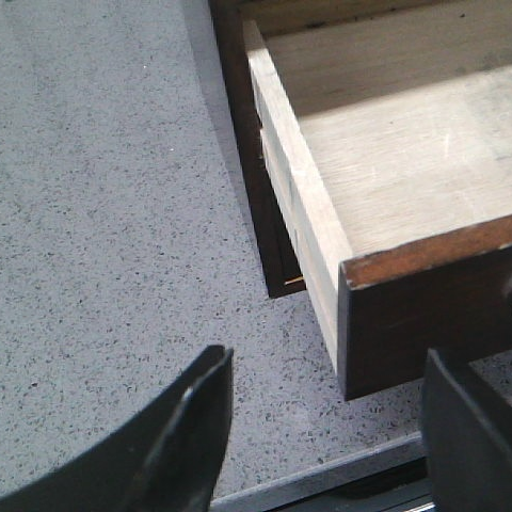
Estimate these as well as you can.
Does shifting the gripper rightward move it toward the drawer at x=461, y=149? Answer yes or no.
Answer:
Yes
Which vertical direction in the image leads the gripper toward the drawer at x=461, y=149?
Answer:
Up
